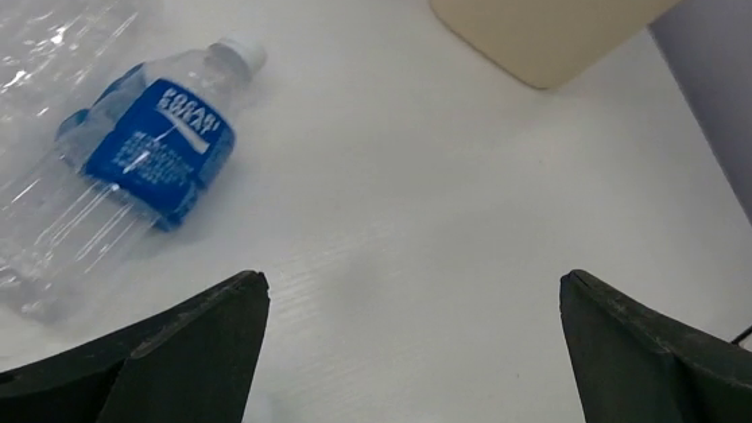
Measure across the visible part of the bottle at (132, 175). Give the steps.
Real size ≈ 7.7 cm
Endpoints: (80, 112), (174, 226)
Size in the image = √((174 − 80)² + (226 − 112)²) = 148 px
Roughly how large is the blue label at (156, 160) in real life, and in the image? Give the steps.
Real size ≈ 6.4 cm
Endpoints: (132, 194), (201, 99)
Size in the image = √((201 − 132)² + (194 − 99)²) = 117 px
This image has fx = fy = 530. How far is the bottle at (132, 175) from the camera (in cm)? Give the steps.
Distance from the camera = focal length × real size ÷ size in the image = 530 × 7.7 ÷ 148 = 27.6 cm
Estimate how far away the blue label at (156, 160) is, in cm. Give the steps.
Distance from the camera = focal length × real size ÷ size in the image = 530 × 6.4 ÷ 117 = 29.0 cm
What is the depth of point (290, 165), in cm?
37.5
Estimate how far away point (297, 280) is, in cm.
34.9
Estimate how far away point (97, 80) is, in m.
0.312
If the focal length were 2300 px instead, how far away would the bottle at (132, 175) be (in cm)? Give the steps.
Distance from the camera = focal length × real size ÷ size in the image = 2300 × 7.7 ÷ 148 = 119.7 cm
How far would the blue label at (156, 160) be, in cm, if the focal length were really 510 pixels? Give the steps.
Distance from the camera = focal length × real size ÷ size in the image = 510 × 6.4 ÷ 117 = 27.9 cm
